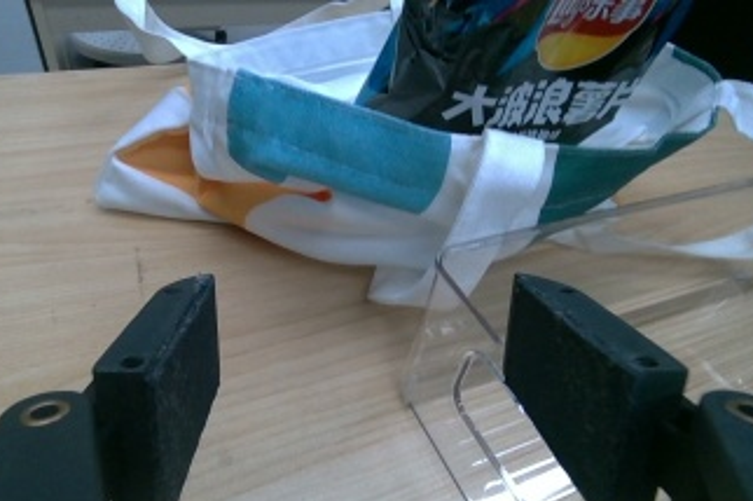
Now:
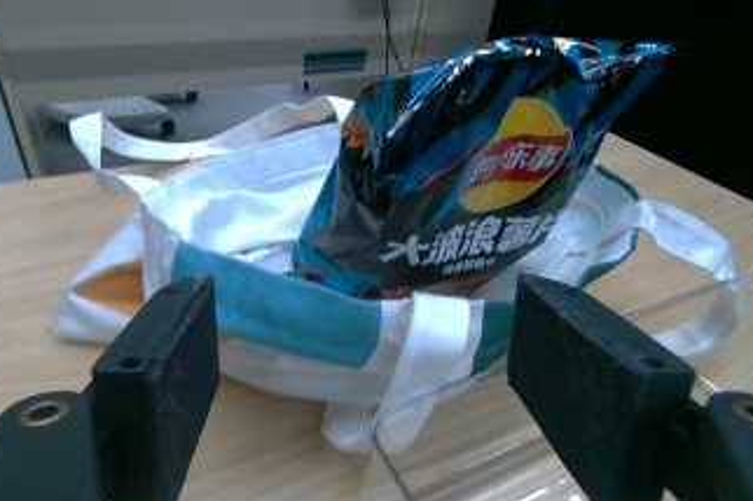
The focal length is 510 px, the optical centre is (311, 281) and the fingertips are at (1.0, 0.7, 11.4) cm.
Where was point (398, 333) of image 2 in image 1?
[465, 173]
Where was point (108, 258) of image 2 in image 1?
[153, 123]
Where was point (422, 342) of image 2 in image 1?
[494, 175]
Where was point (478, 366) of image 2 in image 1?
[544, 220]
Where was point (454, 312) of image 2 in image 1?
[528, 150]
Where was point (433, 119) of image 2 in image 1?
out of view
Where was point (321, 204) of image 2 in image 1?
[375, 76]
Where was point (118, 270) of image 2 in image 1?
[163, 135]
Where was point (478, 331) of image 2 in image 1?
[549, 179]
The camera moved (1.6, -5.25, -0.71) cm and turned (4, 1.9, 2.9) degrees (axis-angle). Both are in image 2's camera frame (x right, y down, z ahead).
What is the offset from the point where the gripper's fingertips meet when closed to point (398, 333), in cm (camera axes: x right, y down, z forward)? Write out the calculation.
In image 1: (465, 173)
Lens distortion: small
Without the rotation = (465, 173) rotated by (-4, -1.9, -2.9) degrees = (440, 203)
Parallax in y = 203 - 333 = -130 px
Pixels from centre = 203 - 281 = -78 px
Depth = (focal length · move down - pixels from centre · move ahead) / parallax = (510 · (-5.25) - (-78) · (-0.71)) / (-130) = (-2677.5 - 55.38) / (-130) = -2732.88 / (-130) = 21.0 cm
Right of the camera = (x - centre x) · depth / focal length = (398 - 311) · 21.0 / 510 = 3.6 cm
Down from the camera = (y - centre y) · depth / focal length = (333 - 281) · 21.0 / 510 = 2.1 cm
Offset = (right, down, depth) - fingertips = (3.6, 2.1, 21.0) - (1.0, 0.7, 11.4) = (2.6, 1.4, 9.6) cm
Between the fingers? no
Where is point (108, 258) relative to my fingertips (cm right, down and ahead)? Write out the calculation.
In image 1: (153, 123)
Lens distortion: small
Without the rotation = (153, 123) rotated by (-4, -1.9, -2.9) degrees = (130, 168)
Parallax in y = 168 - 258 = -90 px
Pixels from centre = 168 - 281 = -113 px
Depth = (focal length · move down - pixels from centre · move ahead) / parallax = (510 · (-5.25) - (-113) · (-0.71)) / (-90) = (-2677.5 - 80.23) / (-90) = -2757.73 / (-90) = 30.6 cm
Right of the camera = (x - centre x) · depth / focal length = (108 - 311) · 30.6 / 510 = -12.2 cm
Down from the camera = (y - centre y) · depth / focal length = (258 - 281) · 30.6 / 510 = -1.4 cm
Offset = (right, down, depth) - fingertips = (-12.2, -1.4, 30.6) - (1.0, 0.7, 11.4) = (-13.2, -2.1, 19.2) cm
Between the fingers? no
